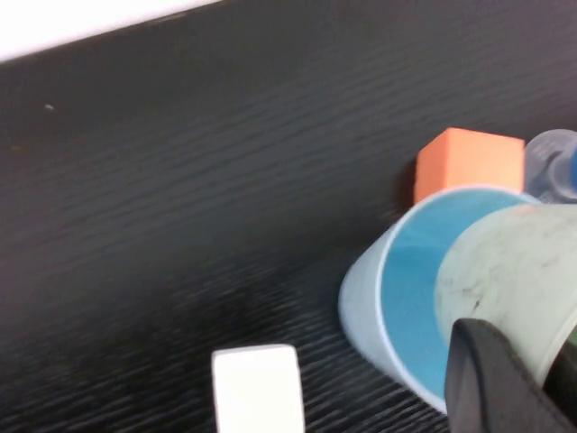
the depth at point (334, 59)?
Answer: 12.9 inches
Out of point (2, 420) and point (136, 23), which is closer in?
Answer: point (2, 420)
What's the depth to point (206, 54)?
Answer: 12.4 inches
